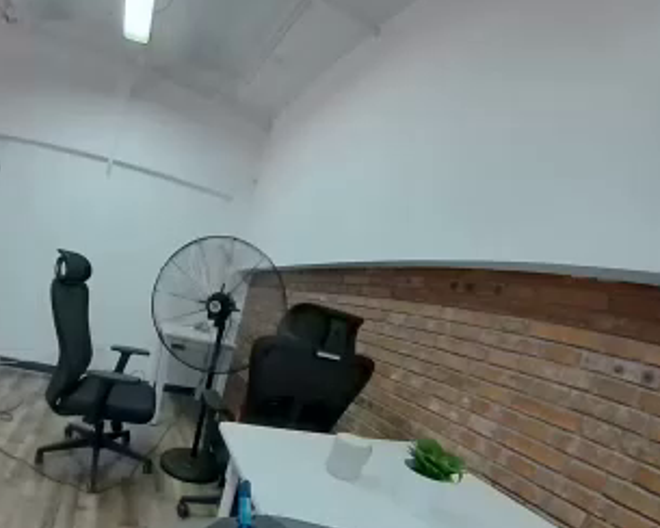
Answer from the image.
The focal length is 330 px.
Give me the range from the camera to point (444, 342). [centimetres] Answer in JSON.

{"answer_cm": 127.6}

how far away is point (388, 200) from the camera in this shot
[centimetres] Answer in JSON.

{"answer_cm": 163.3}

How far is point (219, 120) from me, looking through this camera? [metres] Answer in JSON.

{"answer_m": 3.280}

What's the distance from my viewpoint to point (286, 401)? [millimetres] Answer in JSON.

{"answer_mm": 1206}

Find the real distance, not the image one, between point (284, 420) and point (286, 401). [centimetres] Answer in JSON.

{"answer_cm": 9.1}

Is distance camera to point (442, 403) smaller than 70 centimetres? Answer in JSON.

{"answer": false}

